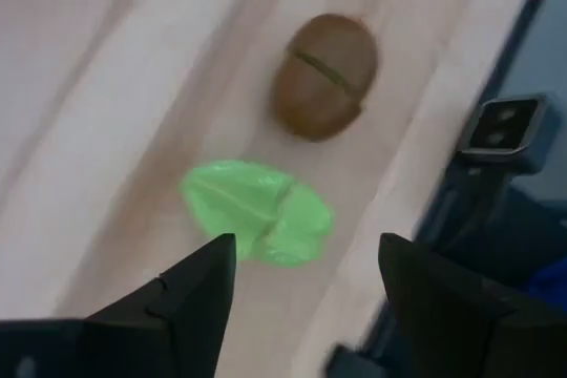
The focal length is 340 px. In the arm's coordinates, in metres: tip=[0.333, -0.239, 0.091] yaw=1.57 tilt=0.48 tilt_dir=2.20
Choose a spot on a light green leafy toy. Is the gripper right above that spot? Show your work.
Light green leafy toy: at (248, 201)
Spot straight below the gripper: (252, 222)
Offset right in the image ≈ -0.002 m
Offset up in the image ≈ 0.011 m
Image right, in the arm's axes = (cos(yaw), sin(yaw)) = (cos(1.57), sin(1.57)) = (0.001, 1.000)
Image up, in the arm's axes = (-sin(yaw), cos(yaw)) = (-1.000, 0.001)
Move = offset right · image right + offset up · image up = -0.002 · (0.001, 1.000) + 0.011 · (-1.000, 0.001) = (-0.011, -0.002) m
New position = tip + move = (0.333, -0.239) + (-0.011, -0.002) = (0.322, -0.241) m
Distance to move = √((-0.011)² + (-0.002)²) = 0.011 m
Lined up (within 0.02 m)? 0.011 < 0.02, so yes
